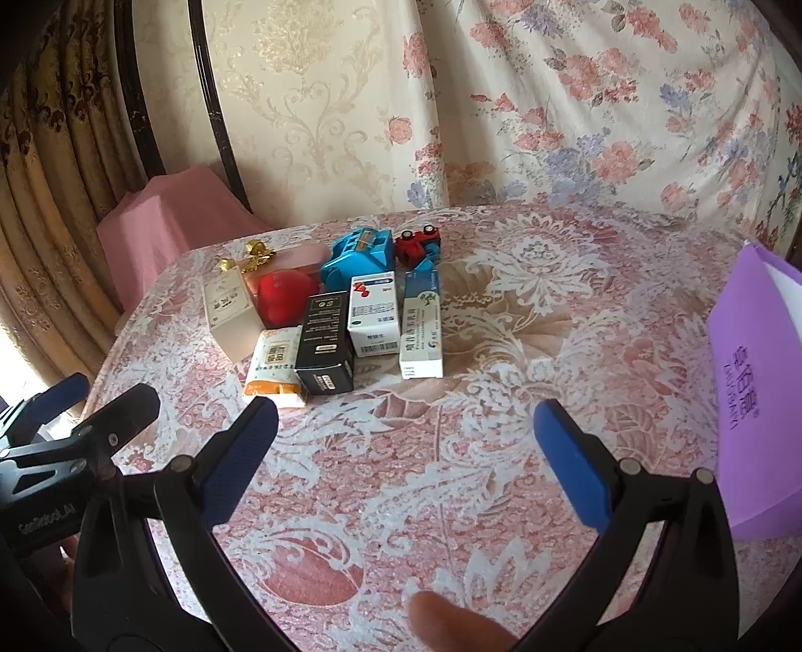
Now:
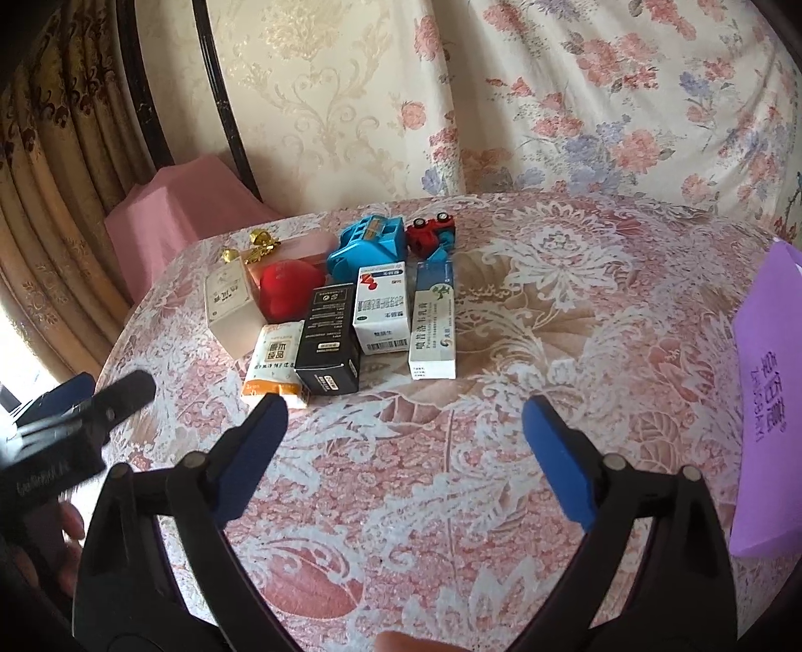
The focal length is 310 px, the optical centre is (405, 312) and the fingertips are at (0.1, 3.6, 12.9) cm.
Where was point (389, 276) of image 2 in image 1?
[380, 284]
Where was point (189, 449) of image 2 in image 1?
[183, 451]
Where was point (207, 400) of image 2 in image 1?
[207, 402]
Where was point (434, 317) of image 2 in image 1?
[422, 321]
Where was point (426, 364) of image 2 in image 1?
[416, 364]
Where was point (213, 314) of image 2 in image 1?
[214, 319]
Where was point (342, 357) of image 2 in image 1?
[339, 358]
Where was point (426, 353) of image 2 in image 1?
[415, 354]
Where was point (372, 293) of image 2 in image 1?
[365, 300]
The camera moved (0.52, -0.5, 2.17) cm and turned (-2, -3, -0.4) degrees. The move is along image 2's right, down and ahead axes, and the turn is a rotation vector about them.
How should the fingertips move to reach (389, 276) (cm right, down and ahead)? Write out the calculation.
In image 1: (380, 284)
Lens distortion: small
With the camera's turn undone = (380, 284) rotated by (2, 3, 0.4) degrees = (396, 273)
Shift in x = 396 - 389 = 7 px, too small to triangulate
Estimated depth: about 25.4 cm
Right of the camera = (x - centre x) * depth / focal length = (389 - 405) * 25.4 / 310 = -1.3 cm
Down from the camera = (y - centre y) * depth / focal length = (276 - 312) * 25.4 / 310 = -2.9 cm
From the fingertips = (right, down, depth) - fingertips = (-1.3, -2.9, 25.4) - (0.1, 3.6, 12.9) = (-1.4, -6.5, 12.5) cm
Between the fingers? no
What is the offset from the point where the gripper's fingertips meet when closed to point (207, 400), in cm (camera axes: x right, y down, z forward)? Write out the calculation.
In image 1: (207, 402)
Lens distortion: significant, but it mostly cancels in the depth
With the camera's turn undone = (207, 402) rotated by (2, 3, 0.4) degrees = (230, 387)
Shift in x = 230 - 207 = 23 px
Pixels from centre = 230 - 405 = -175 px
Depth = (focal length * move right - pixels from centre * move ahead) / shift = (310 * 0.52 - (-175) * 2.17) / 23 = (161.2 - (-379.75)) / 23 = 540.95 / 23 = 23.5 cm
Right of the camera: about -18.4 cm
Down from the camera: about 8.2 cm
From the fingertips = (right, down, depth) - fingertips = (-18.4, 8.2, 23.5) - (0.1, 3.6, 12.9) = (-18.5, 4.6, 10.6) cm
Between the fingers? no
